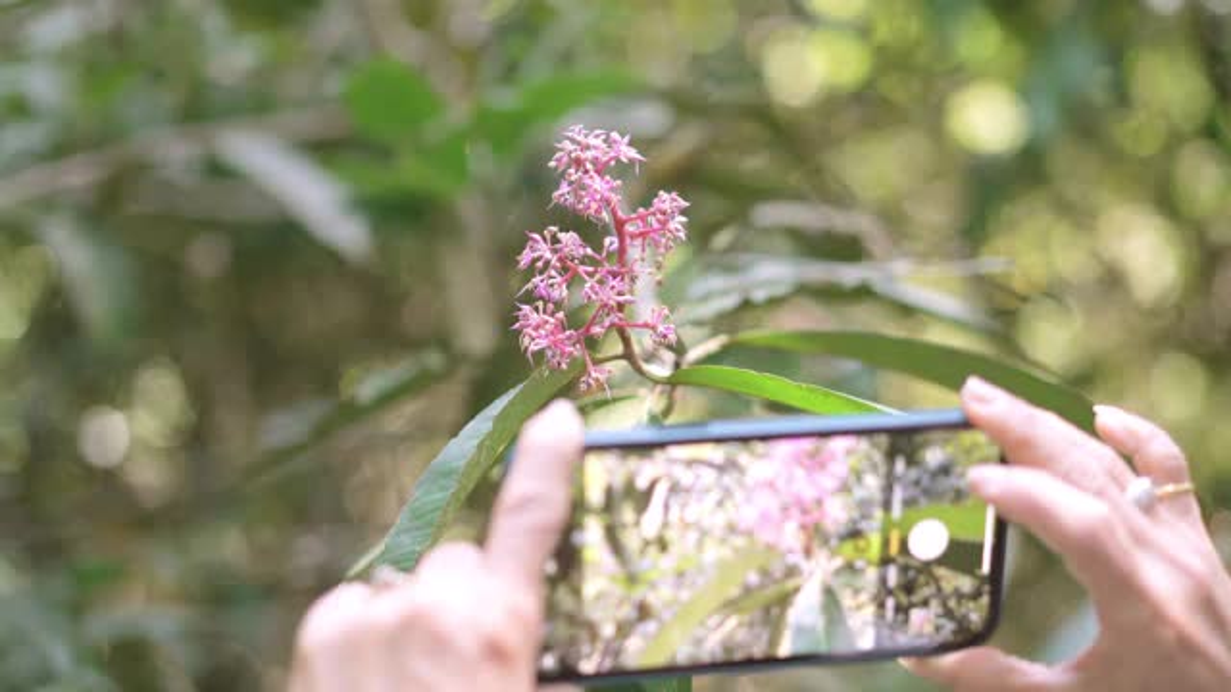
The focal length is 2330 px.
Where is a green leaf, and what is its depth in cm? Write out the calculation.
Location: (933, 366)
Edges: (737, 335), (1091, 404)
Size in the image = √((1091 - 737)² + (404 - 335)²) = 361 px
True size ≈ 14.5 cm
Distance = focal length × true size / size in the image = 2330 × 14.5 / 361 = 93.6 cm
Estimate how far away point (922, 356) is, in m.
0.942
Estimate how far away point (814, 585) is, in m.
0.741
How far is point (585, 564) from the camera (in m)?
0.716
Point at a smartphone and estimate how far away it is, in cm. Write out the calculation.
Location: (774, 548)
Edges: (551, 575), (997, 518)
Size in the image = √((997 - 551)² + (575 - 518)²) = 450 px
True size ≈ 14.2 cm
Distance = focal length × true size / size in the image = 2330 × 14.2 / 450 = 73.5 cm
